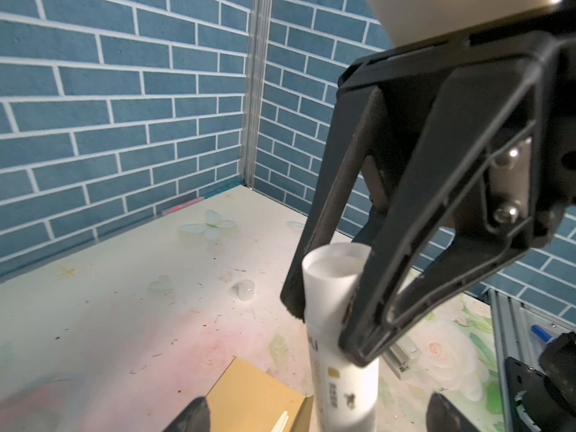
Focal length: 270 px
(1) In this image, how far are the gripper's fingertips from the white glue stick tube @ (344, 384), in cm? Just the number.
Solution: 1.8
